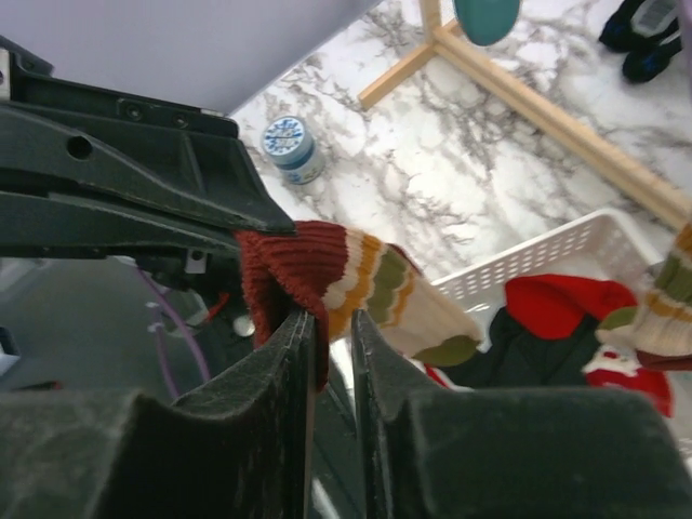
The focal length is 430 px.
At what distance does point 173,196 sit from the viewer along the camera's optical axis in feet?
0.46

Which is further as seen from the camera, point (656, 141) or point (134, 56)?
point (134, 56)

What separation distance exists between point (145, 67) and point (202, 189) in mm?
584

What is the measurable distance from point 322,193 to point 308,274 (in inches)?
18.20

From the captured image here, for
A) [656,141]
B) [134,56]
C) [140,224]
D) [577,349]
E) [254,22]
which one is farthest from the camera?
[254,22]

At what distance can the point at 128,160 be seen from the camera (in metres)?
0.14

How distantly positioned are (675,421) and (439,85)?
476mm

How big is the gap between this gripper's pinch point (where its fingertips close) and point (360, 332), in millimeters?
36

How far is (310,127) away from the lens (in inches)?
25.00

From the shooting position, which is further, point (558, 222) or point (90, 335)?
point (90, 335)

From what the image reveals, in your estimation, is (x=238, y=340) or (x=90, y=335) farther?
(x=90, y=335)

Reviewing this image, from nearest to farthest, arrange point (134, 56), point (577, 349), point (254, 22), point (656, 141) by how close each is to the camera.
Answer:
point (577, 349) → point (656, 141) → point (134, 56) → point (254, 22)

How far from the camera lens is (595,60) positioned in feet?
1.76

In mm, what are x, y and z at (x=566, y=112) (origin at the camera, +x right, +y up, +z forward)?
(270, 187, 523)

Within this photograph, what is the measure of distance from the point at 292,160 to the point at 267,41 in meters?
0.27

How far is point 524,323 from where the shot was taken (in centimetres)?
43.6

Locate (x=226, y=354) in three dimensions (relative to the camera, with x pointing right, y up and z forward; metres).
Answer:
(-0.157, -0.117, 0.541)

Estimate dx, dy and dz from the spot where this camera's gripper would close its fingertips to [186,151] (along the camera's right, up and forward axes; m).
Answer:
(-0.059, 0.064, 0.020)

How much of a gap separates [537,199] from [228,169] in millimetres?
418

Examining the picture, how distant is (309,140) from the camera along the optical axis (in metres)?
0.55

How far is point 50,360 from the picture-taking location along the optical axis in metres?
0.62

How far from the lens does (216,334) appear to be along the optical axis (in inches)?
21.81

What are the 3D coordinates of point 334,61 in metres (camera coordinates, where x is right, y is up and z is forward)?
(-0.023, 0.319, 0.668)

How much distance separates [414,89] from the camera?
602 mm

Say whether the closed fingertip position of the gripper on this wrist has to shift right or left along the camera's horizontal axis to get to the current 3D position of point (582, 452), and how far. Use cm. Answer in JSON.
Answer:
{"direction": "right", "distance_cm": 2.2}

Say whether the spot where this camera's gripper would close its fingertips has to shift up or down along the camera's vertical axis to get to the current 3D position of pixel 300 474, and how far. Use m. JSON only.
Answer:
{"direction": "down", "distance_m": 0.029}

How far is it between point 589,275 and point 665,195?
107mm
